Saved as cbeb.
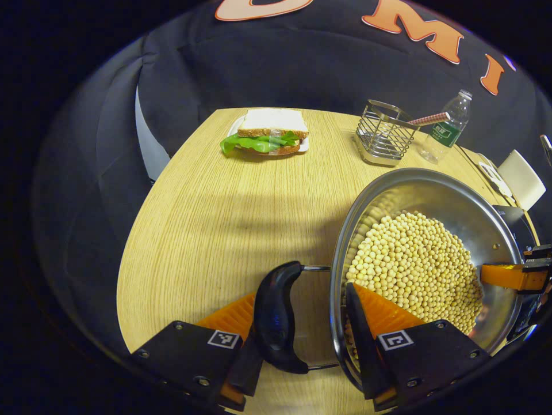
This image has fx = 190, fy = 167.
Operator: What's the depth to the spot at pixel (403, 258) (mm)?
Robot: 149 millimeters.
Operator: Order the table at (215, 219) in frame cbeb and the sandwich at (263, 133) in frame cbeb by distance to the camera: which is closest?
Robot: The table.
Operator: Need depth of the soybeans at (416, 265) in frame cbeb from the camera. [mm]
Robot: 143 millimeters.
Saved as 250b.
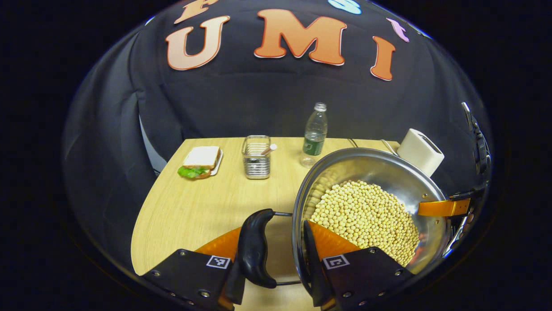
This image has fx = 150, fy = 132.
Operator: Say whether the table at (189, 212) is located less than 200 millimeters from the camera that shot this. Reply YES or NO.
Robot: NO.
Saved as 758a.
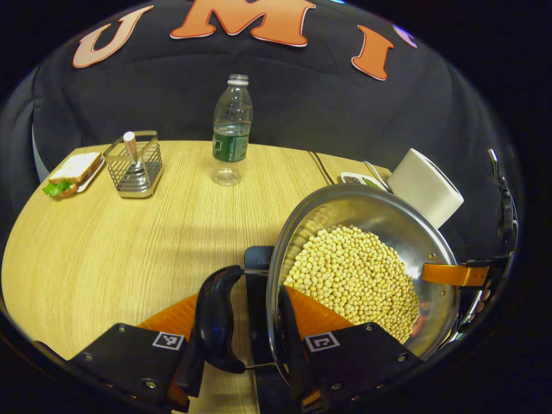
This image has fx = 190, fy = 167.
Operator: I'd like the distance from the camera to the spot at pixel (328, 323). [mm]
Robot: 83 millimeters.
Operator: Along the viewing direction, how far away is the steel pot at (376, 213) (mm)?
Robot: 210 millimeters.
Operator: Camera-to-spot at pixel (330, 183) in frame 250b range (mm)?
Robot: 191 millimeters.
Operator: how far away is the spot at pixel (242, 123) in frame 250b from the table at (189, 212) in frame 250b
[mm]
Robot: 454 millimeters.
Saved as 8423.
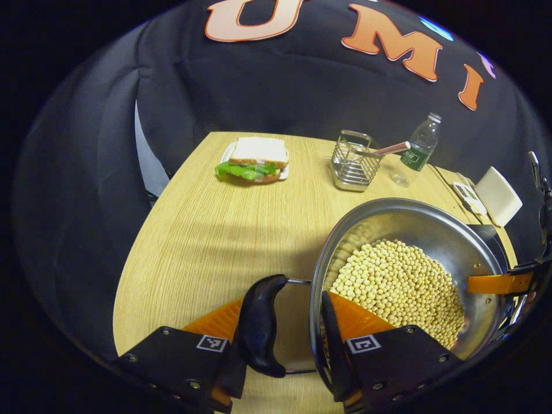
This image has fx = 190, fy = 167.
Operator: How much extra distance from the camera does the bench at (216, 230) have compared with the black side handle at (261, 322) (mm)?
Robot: 161 millimeters.
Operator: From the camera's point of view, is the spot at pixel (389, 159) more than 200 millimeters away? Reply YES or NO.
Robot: YES.
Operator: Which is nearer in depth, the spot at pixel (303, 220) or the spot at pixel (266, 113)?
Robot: The spot at pixel (303, 220).
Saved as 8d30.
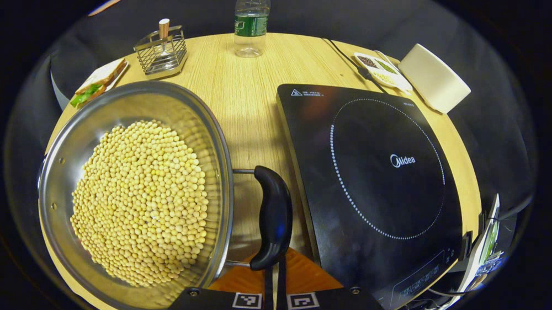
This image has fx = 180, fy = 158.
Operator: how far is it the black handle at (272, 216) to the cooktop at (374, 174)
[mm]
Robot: 105 millimeters.
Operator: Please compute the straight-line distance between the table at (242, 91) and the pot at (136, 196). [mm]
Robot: 211 millimeters.
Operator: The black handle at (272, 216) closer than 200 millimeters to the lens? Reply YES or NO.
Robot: YES.
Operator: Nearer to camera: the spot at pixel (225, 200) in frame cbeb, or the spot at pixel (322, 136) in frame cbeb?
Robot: The spot at pixel (225, 200) in frame cbeb.
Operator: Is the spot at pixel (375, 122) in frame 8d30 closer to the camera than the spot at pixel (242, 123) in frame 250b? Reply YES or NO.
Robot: YES.
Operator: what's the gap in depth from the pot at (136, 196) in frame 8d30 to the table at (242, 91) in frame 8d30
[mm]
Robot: 103 millimeters.
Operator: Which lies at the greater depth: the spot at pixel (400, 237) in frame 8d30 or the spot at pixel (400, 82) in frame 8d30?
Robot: The spot at pixel (400, 82) in frame 8d30.
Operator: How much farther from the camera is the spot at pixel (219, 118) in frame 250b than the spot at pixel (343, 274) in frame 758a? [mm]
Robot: 399 millimeters.
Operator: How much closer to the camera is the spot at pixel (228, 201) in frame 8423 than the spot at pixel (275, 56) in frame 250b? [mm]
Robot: 107 millimeters.
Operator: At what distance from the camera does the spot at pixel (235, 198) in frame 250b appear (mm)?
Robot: 338 millimeters.
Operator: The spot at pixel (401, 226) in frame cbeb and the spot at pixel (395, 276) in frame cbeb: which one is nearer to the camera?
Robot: The spot at pixel (395, 276) in frame cbeb.
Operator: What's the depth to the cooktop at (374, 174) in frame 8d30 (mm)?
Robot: 145 millimeters.
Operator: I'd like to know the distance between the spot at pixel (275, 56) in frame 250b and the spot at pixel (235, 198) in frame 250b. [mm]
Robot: 535 millimeters.
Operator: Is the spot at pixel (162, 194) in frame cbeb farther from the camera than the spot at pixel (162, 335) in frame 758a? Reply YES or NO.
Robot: YES.
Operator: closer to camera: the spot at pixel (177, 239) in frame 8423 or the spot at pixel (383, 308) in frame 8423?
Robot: The spot at pixel (383, 308) in frame 8423.
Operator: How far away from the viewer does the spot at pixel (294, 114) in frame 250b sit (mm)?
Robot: 570 millimeters.
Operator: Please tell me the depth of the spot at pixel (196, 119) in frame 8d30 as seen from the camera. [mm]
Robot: 147 millimeters.
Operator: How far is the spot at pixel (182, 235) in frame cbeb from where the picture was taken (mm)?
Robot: 179 millimeters.
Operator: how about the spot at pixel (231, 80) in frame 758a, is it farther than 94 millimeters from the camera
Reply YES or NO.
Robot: YES.
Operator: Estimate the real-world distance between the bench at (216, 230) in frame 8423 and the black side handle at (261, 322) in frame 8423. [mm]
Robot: 181 millimeters.
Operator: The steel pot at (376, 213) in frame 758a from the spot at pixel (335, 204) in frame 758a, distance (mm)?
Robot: 72 millimeters.
